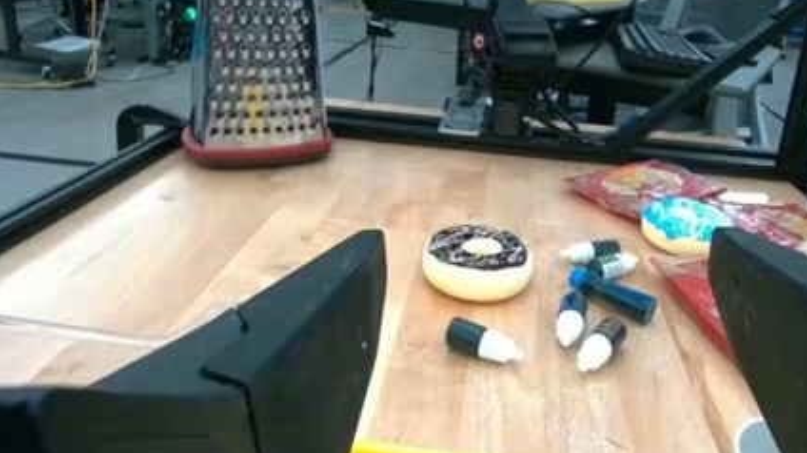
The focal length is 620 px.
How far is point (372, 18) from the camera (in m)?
1.325
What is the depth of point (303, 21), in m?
0.642
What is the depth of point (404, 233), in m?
0.540
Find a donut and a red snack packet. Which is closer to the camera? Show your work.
Donut: pixel (476, 257), depth ≈ 45.0 cm
Red snack packet: pixel (625, 185), depth ≈ 66.9 cm
Compare the depths: 45.0 < 66.9
Closer: donut
